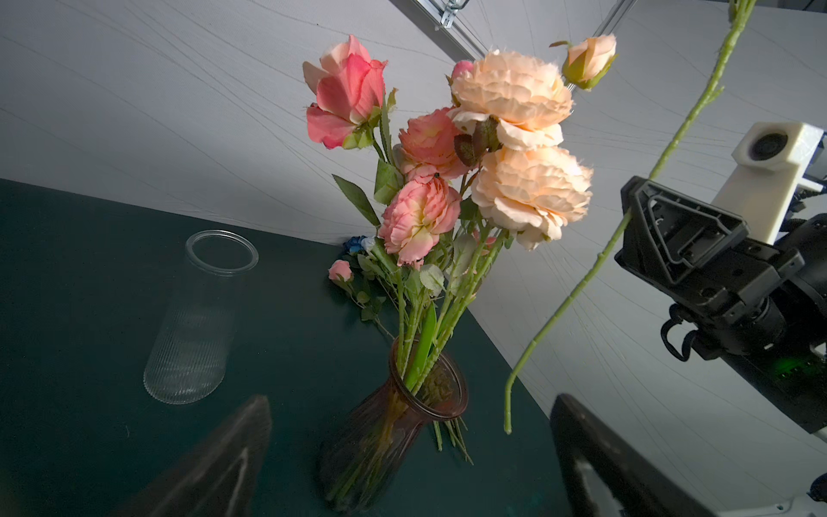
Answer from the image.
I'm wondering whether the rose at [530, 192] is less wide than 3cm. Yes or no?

no

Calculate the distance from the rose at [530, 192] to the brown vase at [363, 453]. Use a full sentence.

The distance separating the rose at [530, 192] and the brown vase at [363, 453] is roughly 31.3cm.

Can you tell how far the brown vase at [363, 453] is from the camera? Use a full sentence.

The brown vase at [363, 453] is at a depth of 32.4cm.

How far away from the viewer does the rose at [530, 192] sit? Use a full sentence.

The camera is separated from the rose at [530, 192] by 17.4cm.

